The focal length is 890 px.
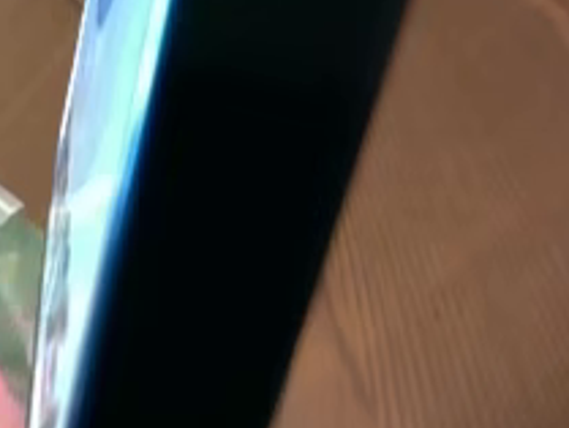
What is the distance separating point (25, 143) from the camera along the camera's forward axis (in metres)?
0.866

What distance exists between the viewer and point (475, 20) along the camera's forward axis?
687 millimetres

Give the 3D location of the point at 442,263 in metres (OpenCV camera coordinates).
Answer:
(0.083, 0.028, 0.531)

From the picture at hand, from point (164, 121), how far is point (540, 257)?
45.1 cm

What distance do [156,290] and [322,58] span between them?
16mm

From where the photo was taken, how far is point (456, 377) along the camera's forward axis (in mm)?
463

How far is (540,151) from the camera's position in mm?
538

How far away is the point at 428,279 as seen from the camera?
1.735ft

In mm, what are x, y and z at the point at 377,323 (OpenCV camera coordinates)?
(50, 63, 535)

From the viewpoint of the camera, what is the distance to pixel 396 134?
0.659 meters

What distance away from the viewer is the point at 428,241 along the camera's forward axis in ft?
1.813

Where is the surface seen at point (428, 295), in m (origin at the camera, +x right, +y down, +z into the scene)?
(0.075, 0.046, 0.520)

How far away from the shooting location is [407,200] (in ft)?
1.958

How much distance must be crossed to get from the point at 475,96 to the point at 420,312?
17.2 cm

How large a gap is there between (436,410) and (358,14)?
425 millimetres

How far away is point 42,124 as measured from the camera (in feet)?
2.816
